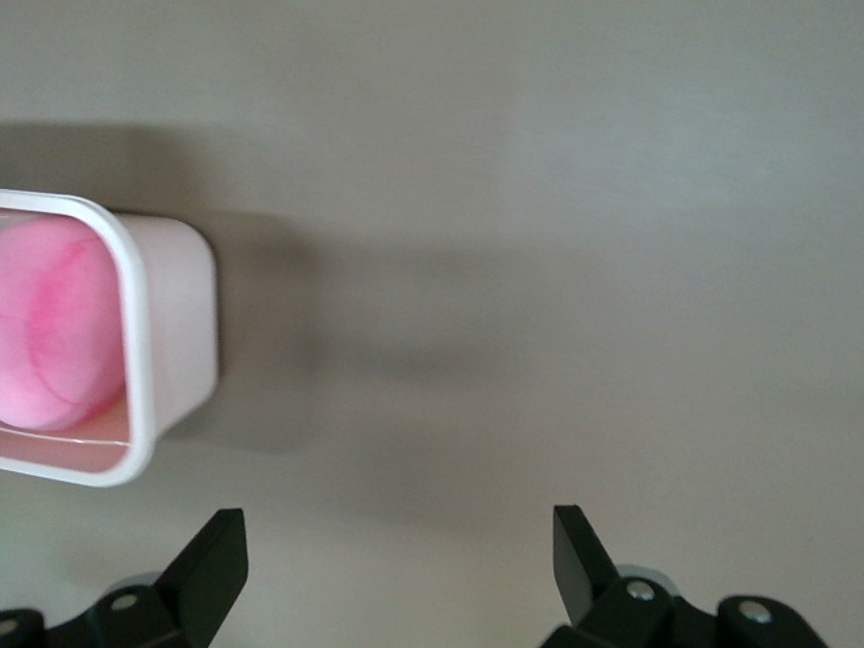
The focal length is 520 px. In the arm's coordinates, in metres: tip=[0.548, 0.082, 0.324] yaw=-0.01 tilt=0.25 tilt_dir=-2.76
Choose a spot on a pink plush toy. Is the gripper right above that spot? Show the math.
Pink plush toy: at (61, 327)
Where the gripper would land: (502, 318)
Gap right in the picture ≈ -0.336 m
Gap up in the picture ≈ 0.010 m
Picture right, in the arm's axes = (cos(yaw), sin(yaw)) = (cos(-0.01), sin(-0.01)) = (1.000, -0.010)
Picture up, in the arm's axes = (-sin(yaw), cos(yaw)) = (0.010, 1.000)
Move = gap right × picture right + gap up × picture up = -0.336 × (1.000, -0.010) + 0.010 × (0.010, 1.000) = (-0.336, 0.013) m
New position = tip + move = (0.548, 0.082) + (-0.336, 0.013) = (0.212, 0.095) m
Distance to move = √((-0.336)² + 0.013²) = 0.336 m
Lined up (within 0.02 m)? 0.336 ≥ 0.02, so no
